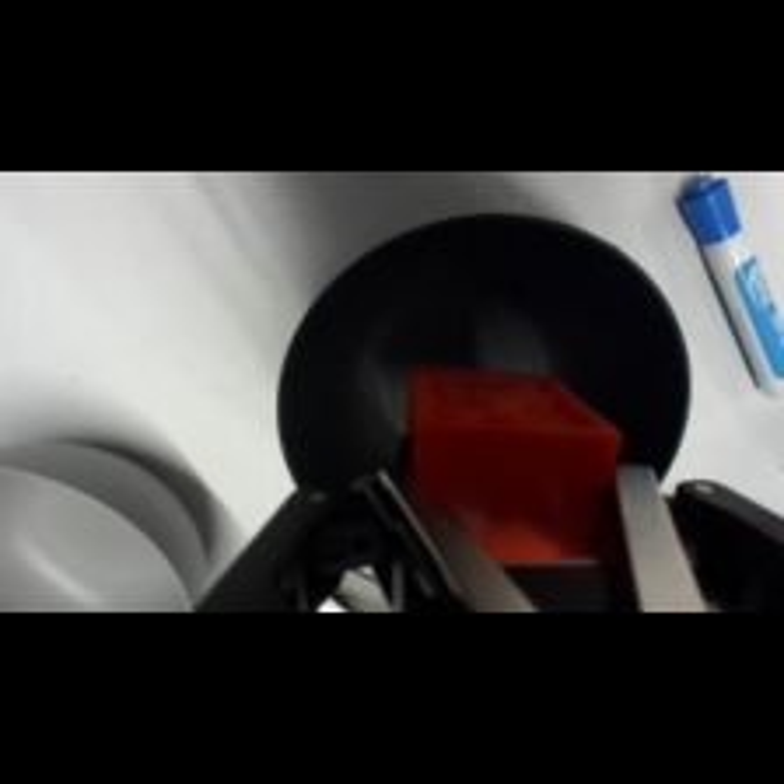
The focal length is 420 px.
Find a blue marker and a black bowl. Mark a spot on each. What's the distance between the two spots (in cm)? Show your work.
Blue marker: pixel (708, 208), depth ≈ 19.0 cm
Black bowl: pixel (495, 292), depth ≈ 21.5 cm
Gap in the image plane ≈ 9.6 cm
Depth gap = 21.5 - 19.0 = 2.5 cm
Total distance = √(gap in the image plane² + depth gap²) = √(9.6² + 2.5²) = 9.9 cm
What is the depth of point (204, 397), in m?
0.247
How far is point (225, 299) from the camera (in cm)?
22.7
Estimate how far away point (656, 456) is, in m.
0.188
